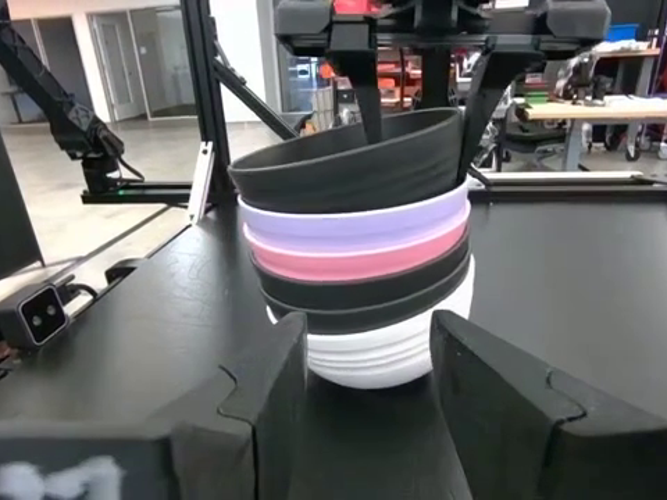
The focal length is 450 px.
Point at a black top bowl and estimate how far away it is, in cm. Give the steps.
Pixel: (320, 174)
Endpoints: (243, 194), (460, 146)
Span in pixels = √((460 - 243)² + (194 - 146)²) = 222 px
Actual span ≈ 12.1 cm
Depth = focal length × actual span / span in pixels = 450 × 12.1 / 222 = 24.5 cm
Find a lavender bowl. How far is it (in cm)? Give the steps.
Pixel: (357, 231)
Endpoints: (249, 228), (458, 212)
Span in pixels = √((458 - 249)² + (228 - 212)²) = 210 px
Actual span ≈ 11.7 cm
Depth = focal length × actual span / span in pixels = 450 × 11.7 / 210 = 25.1 cm
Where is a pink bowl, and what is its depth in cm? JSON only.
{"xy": [367, 264], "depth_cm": 24.0}
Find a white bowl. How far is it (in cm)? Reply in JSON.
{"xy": [380, 359], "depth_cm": 26.5}
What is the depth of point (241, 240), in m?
0.60
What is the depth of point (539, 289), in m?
0.44
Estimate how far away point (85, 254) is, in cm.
282.0
